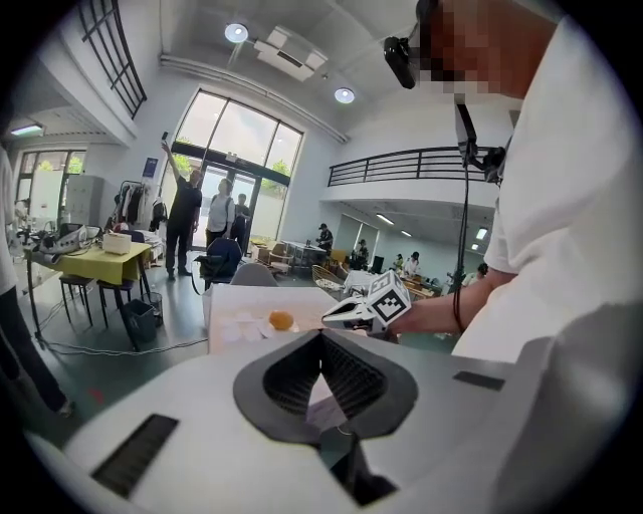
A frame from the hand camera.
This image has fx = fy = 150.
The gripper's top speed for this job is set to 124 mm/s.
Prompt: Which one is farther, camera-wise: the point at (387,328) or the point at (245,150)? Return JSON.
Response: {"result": "point at (245,150)"}

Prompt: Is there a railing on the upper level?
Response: Yes, a dark railing runs along the upper level.

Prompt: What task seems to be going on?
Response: Tabletop handling with hand-held grippers

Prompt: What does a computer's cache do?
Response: It keeps recently or often used data close at hand so it can be fetched faster.

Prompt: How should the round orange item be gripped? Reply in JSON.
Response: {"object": "round orange item", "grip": "around its sides", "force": "gentle", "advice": "close slowly so it isn't squashed or rolled away"}

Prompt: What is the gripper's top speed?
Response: 124 mm/s

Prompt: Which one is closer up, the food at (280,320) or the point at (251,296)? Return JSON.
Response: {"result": "food at (280,320)"}

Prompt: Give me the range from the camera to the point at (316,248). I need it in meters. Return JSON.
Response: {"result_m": 4.18}

